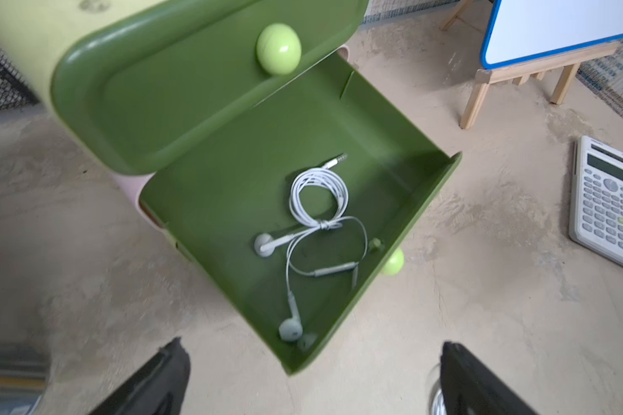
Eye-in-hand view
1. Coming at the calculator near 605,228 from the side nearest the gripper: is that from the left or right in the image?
Left.
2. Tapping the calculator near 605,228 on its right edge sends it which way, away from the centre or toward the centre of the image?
Toward the centre.
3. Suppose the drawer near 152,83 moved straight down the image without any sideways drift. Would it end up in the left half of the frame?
Yes.
